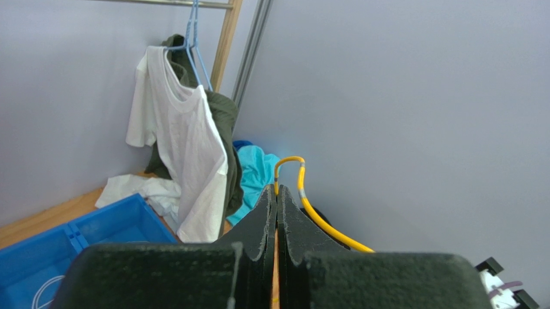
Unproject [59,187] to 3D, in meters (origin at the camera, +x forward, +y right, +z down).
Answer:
(0.684, -0.525, 0.081)

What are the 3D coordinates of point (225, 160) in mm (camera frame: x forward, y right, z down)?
(418, -73, 9)

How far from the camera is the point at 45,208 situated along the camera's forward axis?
68.8cm

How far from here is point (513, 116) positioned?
55.9cm

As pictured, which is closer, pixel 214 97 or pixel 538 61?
pixel 214 97

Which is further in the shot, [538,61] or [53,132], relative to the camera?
[53,132]

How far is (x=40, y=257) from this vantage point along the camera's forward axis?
0.57 m

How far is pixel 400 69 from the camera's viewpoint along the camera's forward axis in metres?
0.67

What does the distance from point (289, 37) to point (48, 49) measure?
1.865 feet

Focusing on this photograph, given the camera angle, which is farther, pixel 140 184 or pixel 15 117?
pixel 140 184

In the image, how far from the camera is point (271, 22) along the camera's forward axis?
2.770ft

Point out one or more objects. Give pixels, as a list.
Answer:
- yellow cable (303,200)

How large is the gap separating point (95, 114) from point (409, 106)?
737mm

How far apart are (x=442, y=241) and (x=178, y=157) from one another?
0.69m

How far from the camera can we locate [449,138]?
0.64m

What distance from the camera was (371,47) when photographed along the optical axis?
691mm

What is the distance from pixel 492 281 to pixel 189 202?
55.6 cm

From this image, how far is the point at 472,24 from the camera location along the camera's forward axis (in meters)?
0.56
